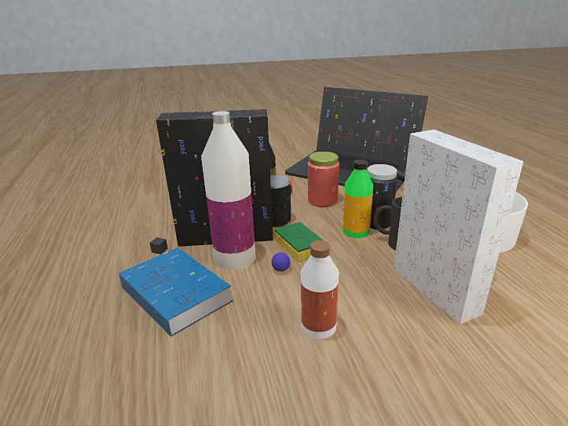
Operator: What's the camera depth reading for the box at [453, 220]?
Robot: about 64.7 cm
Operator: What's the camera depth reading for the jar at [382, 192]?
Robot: about 92.3 cm
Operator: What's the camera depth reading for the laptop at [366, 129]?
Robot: about 136.8 cm
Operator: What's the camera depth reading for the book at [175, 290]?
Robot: about 73.3 cm
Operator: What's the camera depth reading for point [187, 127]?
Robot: about 80.9 cm
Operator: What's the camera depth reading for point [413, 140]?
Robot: about 69.5 cm
